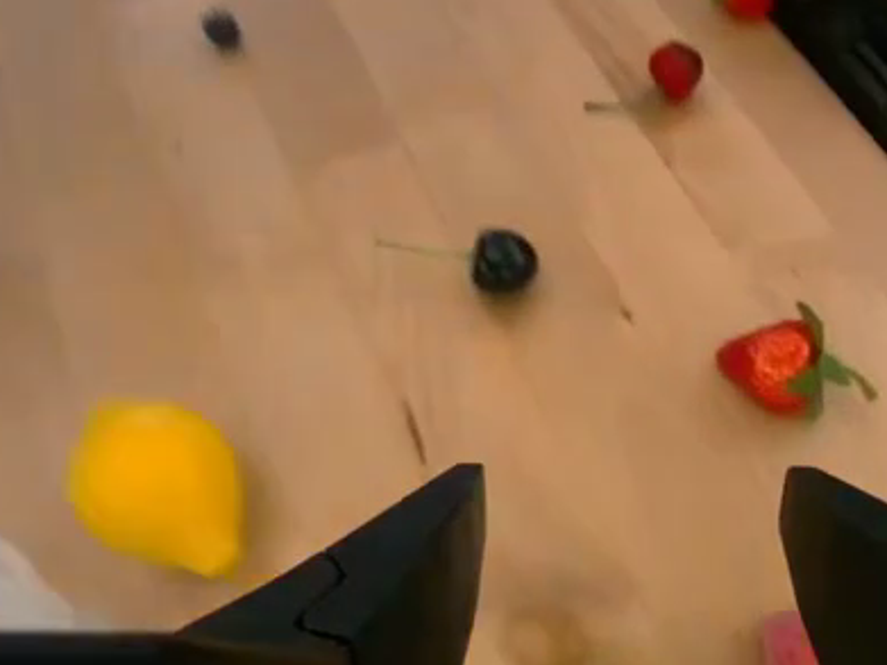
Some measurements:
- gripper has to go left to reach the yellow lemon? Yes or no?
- Yes
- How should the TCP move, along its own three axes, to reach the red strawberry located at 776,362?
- 64 mm to the right, 25 mm down, 135 mm forward
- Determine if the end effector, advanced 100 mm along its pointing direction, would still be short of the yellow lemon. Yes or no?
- No
